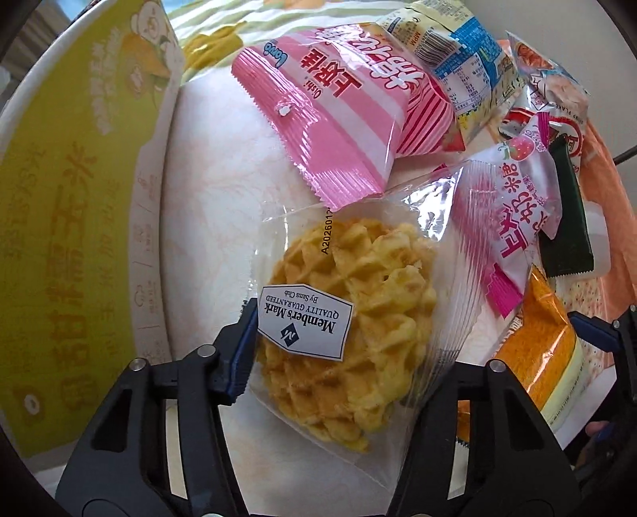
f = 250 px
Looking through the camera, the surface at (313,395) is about 8 centimeters away.
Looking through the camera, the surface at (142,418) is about 4 centimeters away.
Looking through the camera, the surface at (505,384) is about 5 centimeters away.
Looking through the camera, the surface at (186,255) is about 15 centimeters away.
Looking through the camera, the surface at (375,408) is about 6 centimeters away.
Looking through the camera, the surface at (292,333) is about 8 centimeters away.
